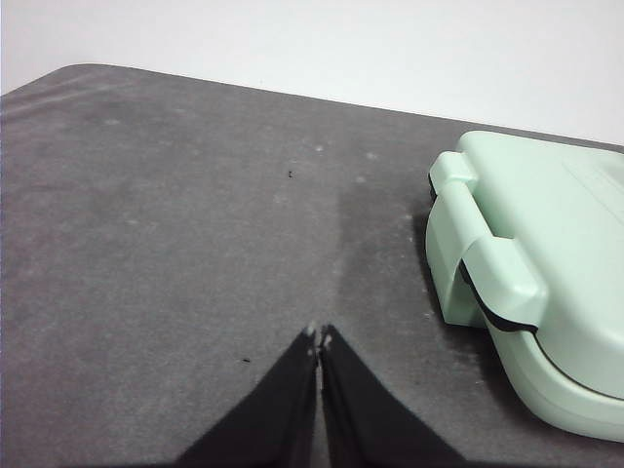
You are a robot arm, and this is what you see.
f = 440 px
farther item, the point at (585, 342) vs the point at (577, 61): point at (577, 61)
less depth (the point at (272, 228) vs the point at (602, 385)): point at (602, 385)
depth at the point at (465, 164) (centimeters): 33.7
sensor-to-point at (173, 122) distance (centimeters): 53.0
